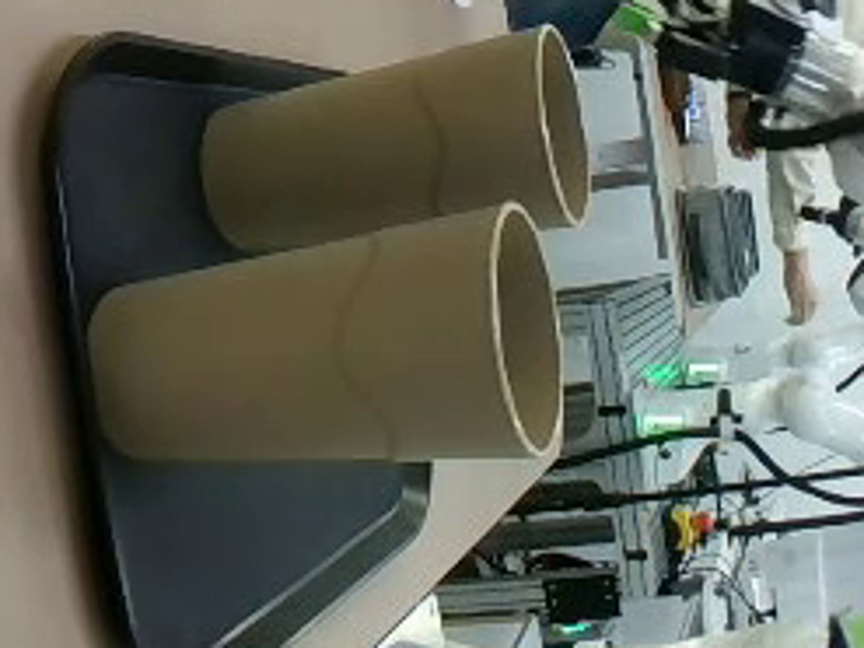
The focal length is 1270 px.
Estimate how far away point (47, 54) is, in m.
0.442
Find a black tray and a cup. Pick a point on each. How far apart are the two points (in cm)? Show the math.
Black tray: at (222, 558), depth ≈ 50.8 cm
Cup: at (400, 341), depth ≈ 38.4 cm
Offset across the image ≈ 13.6 cm
Depth offset = 50.8 - 38.4 = 12.4 cm
Distance = √(offset across the image² + depth offset²) = √(13.6² + 12.4²) = 18.4 cm
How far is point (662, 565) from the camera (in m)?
2.434
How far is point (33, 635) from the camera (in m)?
0.381
